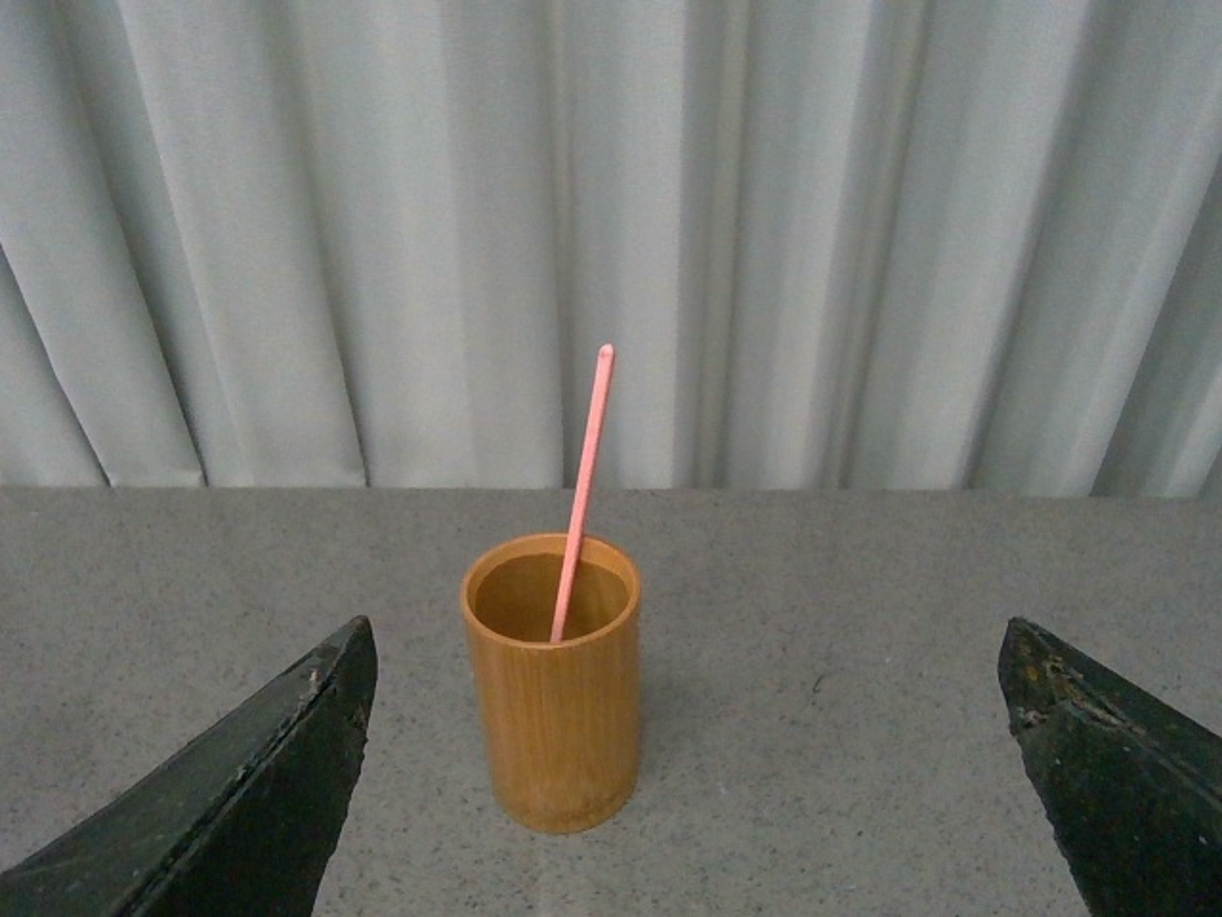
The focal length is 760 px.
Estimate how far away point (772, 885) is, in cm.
35.6
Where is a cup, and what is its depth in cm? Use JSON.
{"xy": [558, 702], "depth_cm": 33.0}
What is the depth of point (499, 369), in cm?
59.9
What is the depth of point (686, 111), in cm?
51.3
